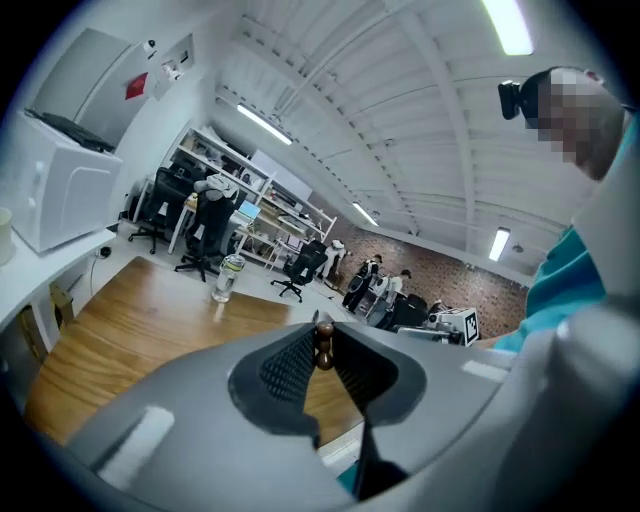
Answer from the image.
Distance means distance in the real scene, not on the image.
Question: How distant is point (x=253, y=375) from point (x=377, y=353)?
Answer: 58 mm

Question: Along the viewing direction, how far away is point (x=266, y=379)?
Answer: 57 mm

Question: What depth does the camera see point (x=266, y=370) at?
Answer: 58 mm

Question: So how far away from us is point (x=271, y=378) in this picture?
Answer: 60 mm

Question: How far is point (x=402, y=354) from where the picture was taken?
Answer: 60 mm

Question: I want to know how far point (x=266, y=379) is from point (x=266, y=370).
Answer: 5 mm

